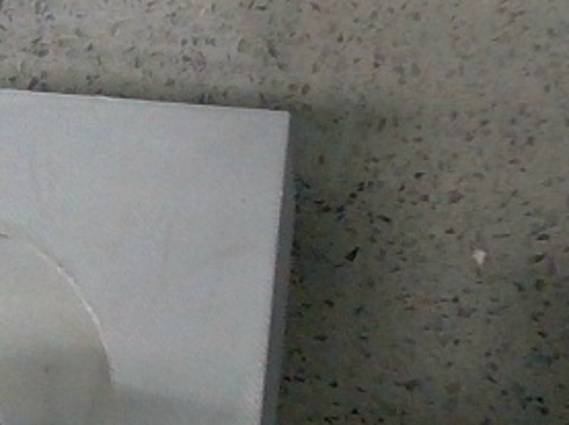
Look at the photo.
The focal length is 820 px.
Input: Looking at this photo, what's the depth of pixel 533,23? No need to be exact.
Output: 8 inches
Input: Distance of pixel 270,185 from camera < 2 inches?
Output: no
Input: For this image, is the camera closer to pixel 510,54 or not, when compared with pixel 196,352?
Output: no
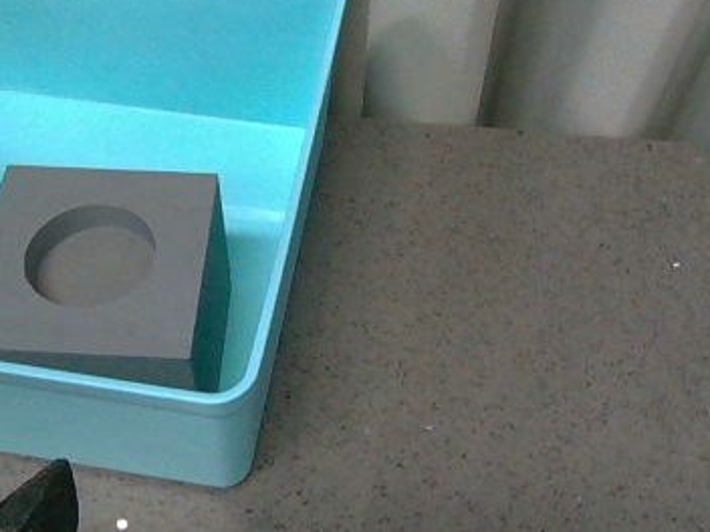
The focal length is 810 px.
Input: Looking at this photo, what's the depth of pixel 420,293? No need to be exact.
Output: 16 inches
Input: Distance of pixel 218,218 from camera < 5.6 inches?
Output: no
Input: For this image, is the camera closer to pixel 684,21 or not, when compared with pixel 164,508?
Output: no
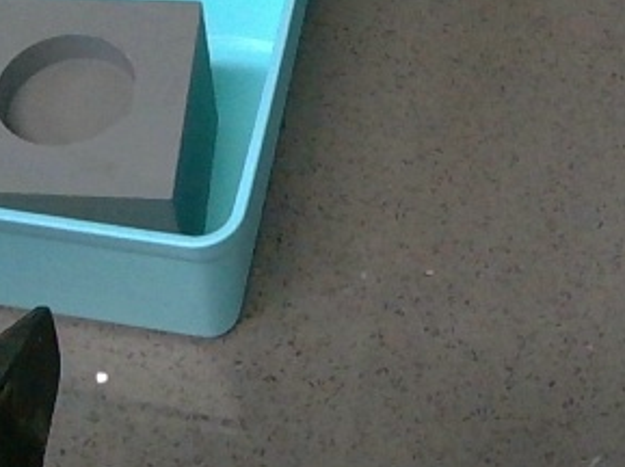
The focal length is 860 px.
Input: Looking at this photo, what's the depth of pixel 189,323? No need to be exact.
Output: 13 inches
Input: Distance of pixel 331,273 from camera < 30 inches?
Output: yes
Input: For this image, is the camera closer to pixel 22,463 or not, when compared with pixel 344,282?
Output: yes
